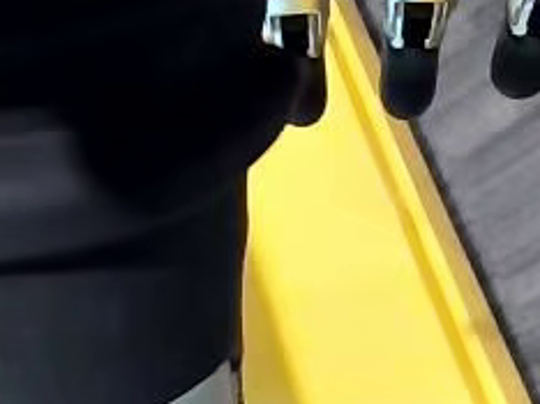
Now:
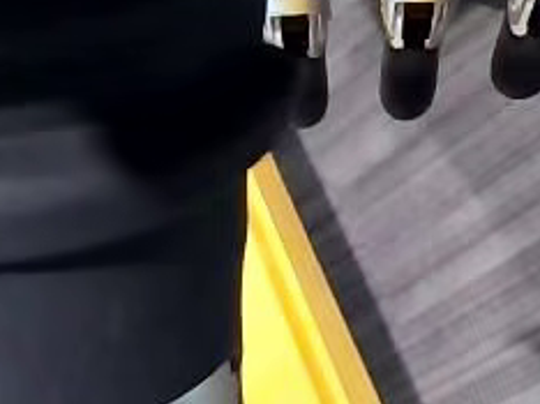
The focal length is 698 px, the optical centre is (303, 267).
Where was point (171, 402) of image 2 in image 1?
on the gripper
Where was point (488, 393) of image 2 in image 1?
out of view
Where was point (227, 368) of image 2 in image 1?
on the gripper
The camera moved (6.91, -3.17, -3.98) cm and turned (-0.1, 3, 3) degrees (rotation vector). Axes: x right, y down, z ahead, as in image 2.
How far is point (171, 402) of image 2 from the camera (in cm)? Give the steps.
In image 1: it moves with the camera, so can't triangulate
Estimated depth: about 6.3 cm
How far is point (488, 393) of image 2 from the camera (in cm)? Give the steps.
In image 1: out of view, so can't triangulate
Estimated depth: about 63.7 cm
